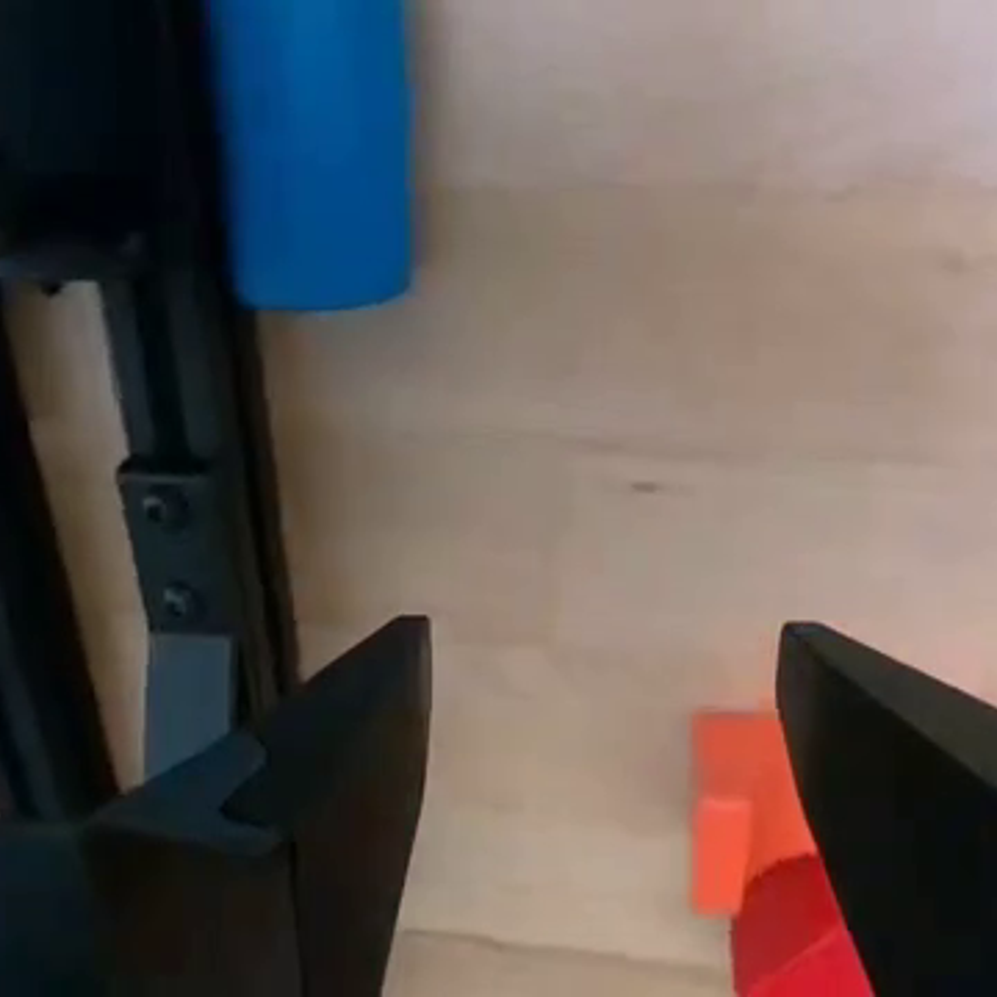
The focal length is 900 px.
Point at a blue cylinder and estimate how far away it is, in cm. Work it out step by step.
Location: (306, 54)
Edges: (225, 155), (411, 155)
Size in pixels = 411 - 225 = 186 px
Actual size: about 3.0 cm
Distance from the camera = focal length * actual size / size in pixels = 900 * 3.0 / 186 = 14.5 cm
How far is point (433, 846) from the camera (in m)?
0.228
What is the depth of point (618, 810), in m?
0.213
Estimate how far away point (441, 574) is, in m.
0.192
